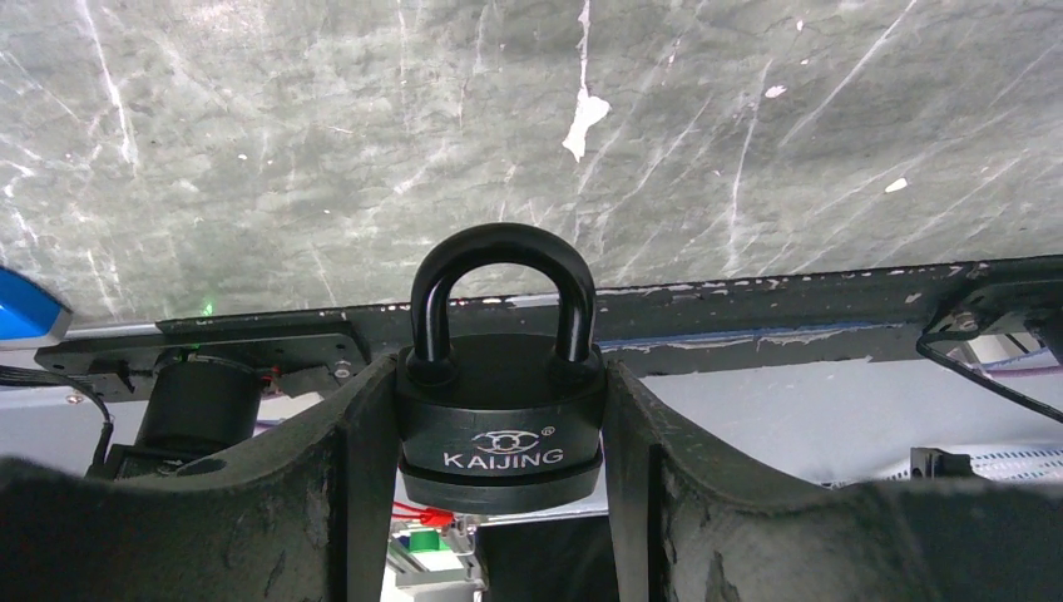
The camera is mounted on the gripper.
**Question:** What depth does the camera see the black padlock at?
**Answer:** Maybe 126 mm.

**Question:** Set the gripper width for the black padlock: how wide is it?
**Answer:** 50 mm or so.

